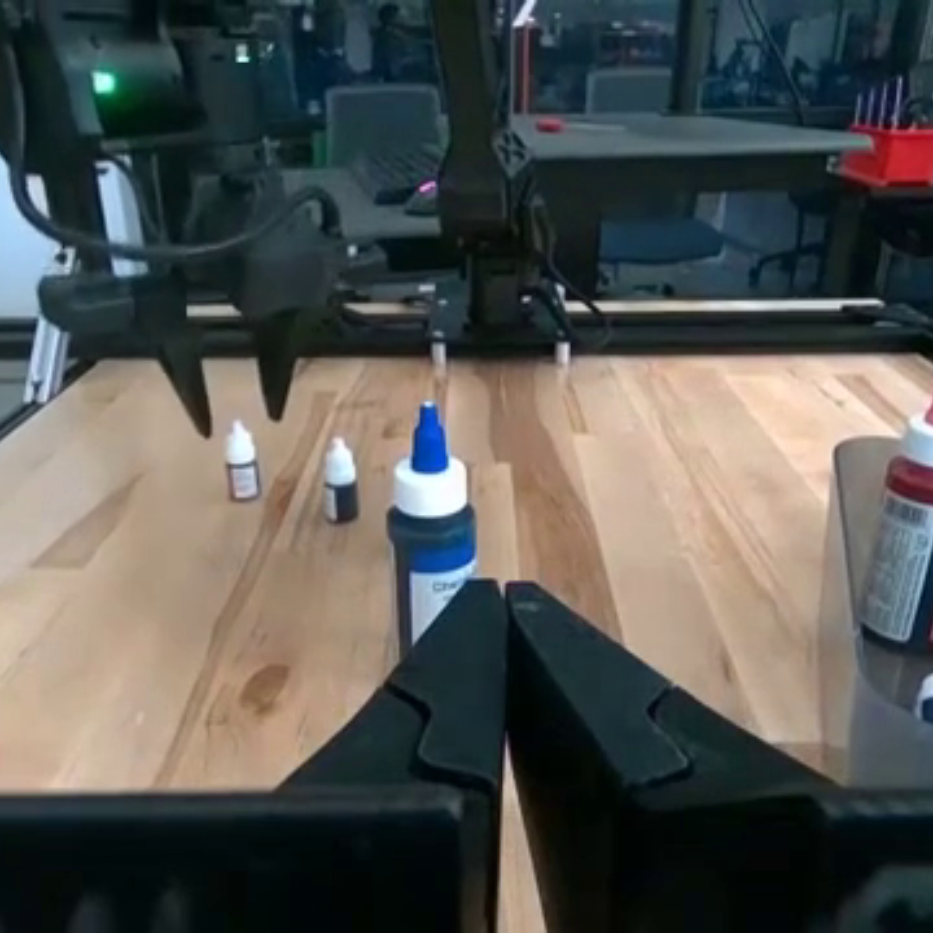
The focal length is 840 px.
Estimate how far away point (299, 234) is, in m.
0.397
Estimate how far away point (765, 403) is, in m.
0.632
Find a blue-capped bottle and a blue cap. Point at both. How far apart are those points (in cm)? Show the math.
Blue-capped bottle: pixel (428, 519), depth ≈ 31.1 cm
Blue cap: pixel (428, 457), depth ≈ 31.0 cm
Offset in the image plane ≈ 2.3 cm
Depth offset = 31.1 - 31.0 = 0.1 cm
Distance = √(offset in the image plane² + depth offset²) = √(2.3² + 0.1²) = 2.3 cm
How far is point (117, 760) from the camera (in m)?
0.316
